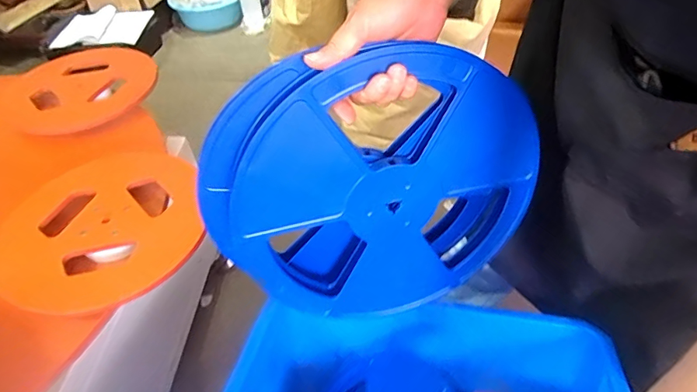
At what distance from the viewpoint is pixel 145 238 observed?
1.911 feet

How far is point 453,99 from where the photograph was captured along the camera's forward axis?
42.1 centimetres

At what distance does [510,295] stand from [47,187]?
802mm

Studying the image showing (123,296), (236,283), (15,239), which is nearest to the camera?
(123,296)

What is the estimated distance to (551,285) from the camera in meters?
0.632

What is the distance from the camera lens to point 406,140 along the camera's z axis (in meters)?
0.457

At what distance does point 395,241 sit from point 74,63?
0.792 meters

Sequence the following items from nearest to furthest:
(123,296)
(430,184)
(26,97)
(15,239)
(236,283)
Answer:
(430,184) < (123,296) < (15,239) < (26,97) < (236,283)

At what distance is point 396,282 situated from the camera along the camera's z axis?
541 mm

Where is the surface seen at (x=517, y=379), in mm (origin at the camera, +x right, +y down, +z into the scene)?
(258, 279, 685)

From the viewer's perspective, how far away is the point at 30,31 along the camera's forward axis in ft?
6.894

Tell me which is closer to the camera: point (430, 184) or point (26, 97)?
point (430, 184)

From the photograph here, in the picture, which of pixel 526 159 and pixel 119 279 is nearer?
pixel 526 159

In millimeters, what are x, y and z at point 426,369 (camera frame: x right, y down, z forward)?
(124, 271, 707)

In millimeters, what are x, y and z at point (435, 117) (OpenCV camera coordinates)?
(84, -75, 435)

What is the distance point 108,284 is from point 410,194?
0.371 m

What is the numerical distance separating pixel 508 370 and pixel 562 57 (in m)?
0.483

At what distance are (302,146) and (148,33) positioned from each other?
1928 millimetres

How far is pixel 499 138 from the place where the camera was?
0.458 m

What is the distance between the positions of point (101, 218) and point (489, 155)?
0.508m

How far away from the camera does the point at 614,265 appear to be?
478 mm

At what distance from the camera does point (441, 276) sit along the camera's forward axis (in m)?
0.549

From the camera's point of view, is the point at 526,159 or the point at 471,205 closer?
the point at 526,159
